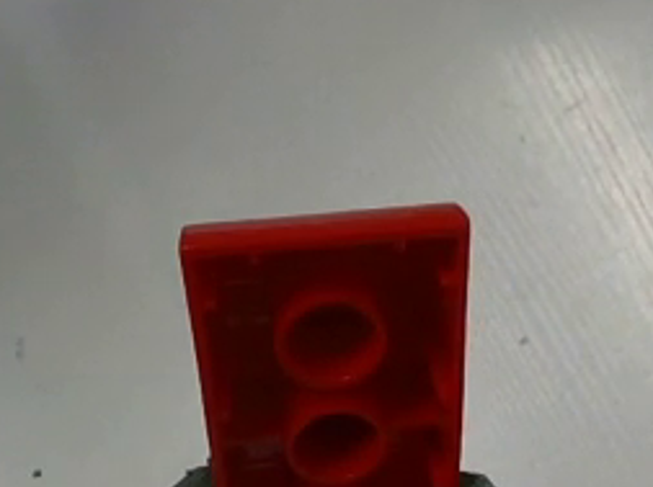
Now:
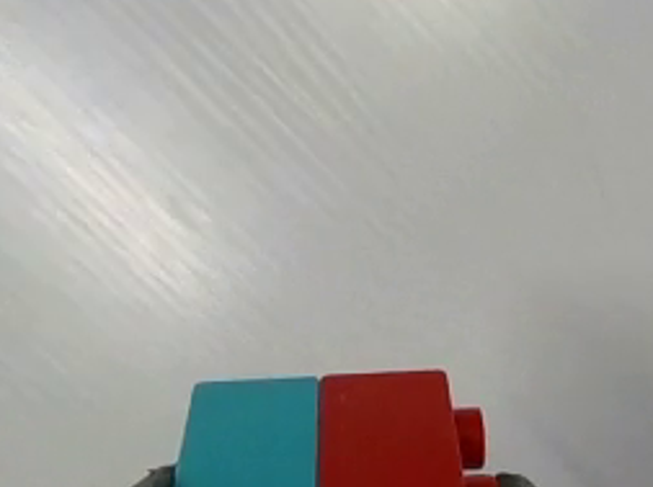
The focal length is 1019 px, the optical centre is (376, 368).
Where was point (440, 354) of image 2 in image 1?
out of view
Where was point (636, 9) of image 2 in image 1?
out of view
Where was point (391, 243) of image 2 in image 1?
out of view
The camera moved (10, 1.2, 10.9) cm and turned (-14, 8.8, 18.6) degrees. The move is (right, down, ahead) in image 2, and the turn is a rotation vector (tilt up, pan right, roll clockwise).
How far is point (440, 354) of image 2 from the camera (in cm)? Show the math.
Same point in image 1: out of view, so can't triangulate
Depth by eye ≈ 25.2 cm
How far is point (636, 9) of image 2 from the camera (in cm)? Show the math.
Same point in image 1: out of view, so can't triangulate
Depth by eye ≈ 23.1 cm
